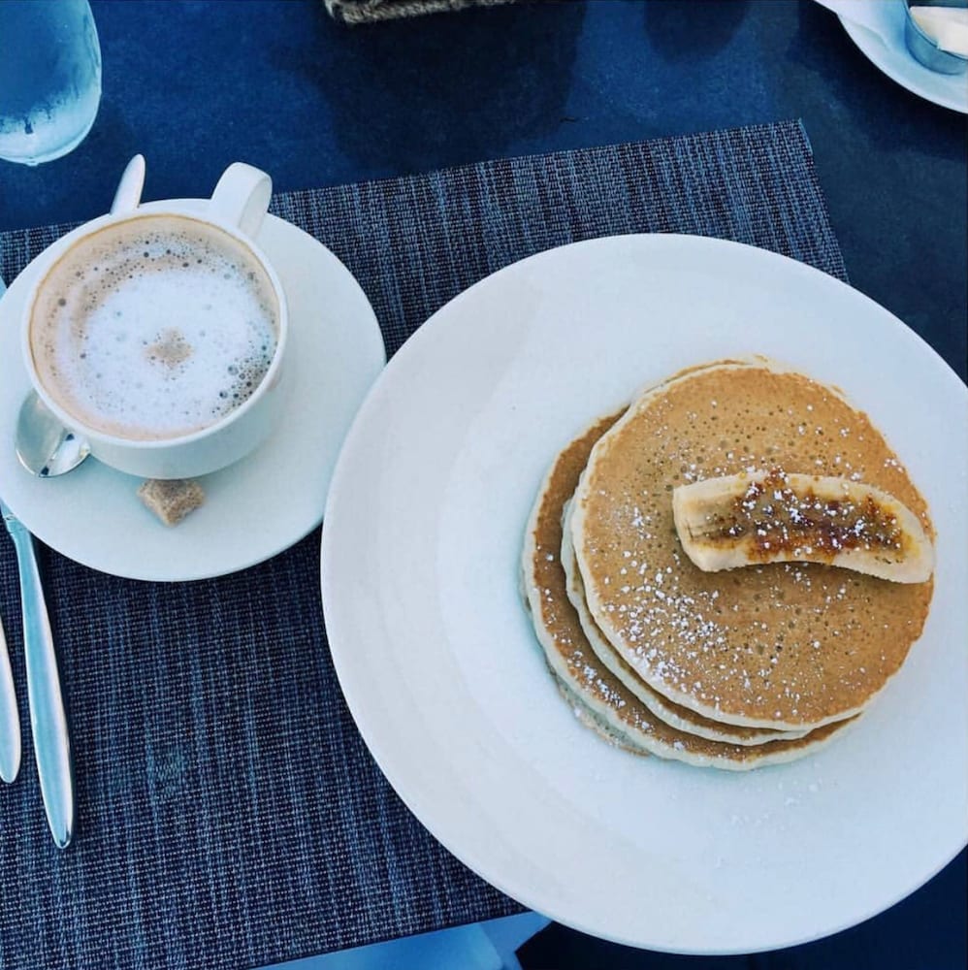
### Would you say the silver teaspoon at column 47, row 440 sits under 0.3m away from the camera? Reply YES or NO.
NO

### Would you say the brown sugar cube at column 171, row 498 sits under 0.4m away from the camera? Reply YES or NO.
NO

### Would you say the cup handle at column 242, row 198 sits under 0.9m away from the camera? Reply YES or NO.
YES

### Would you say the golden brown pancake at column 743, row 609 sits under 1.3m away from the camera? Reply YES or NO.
YES

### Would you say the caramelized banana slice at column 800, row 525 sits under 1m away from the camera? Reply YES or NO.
YES

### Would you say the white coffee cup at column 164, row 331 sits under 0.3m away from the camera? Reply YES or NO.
NO

